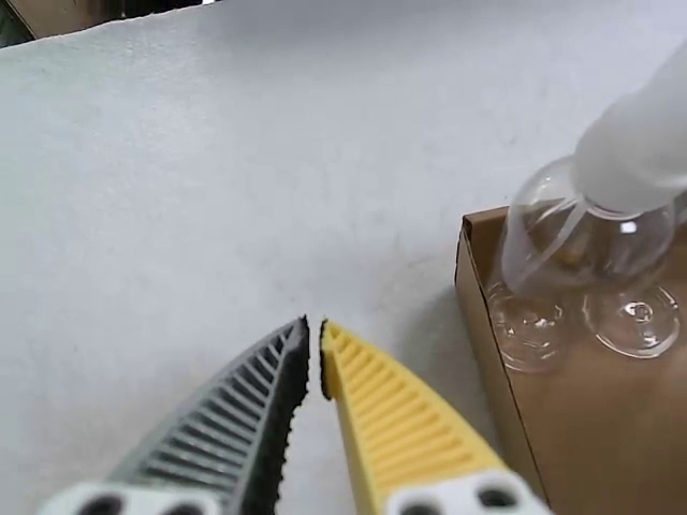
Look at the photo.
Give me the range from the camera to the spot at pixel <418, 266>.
Its depth is about 23.8 centimeters.

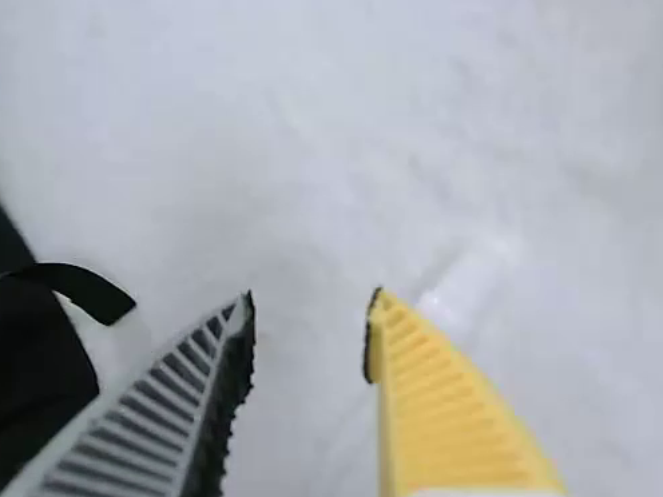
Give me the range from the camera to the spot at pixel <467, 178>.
Its depth is about 24.7 centimeters.

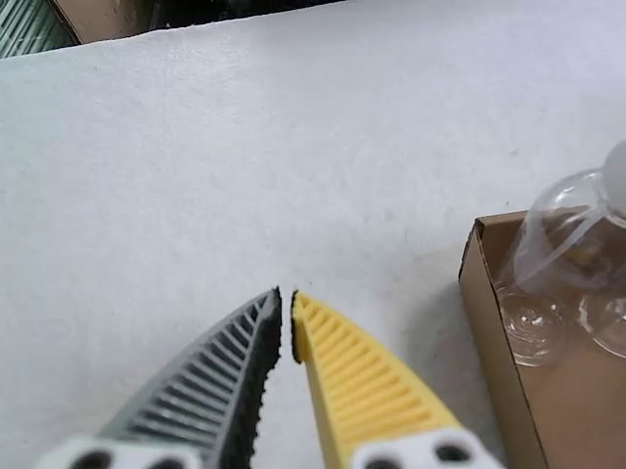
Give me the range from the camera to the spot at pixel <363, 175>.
Its depth is about 28.1 centimeters.

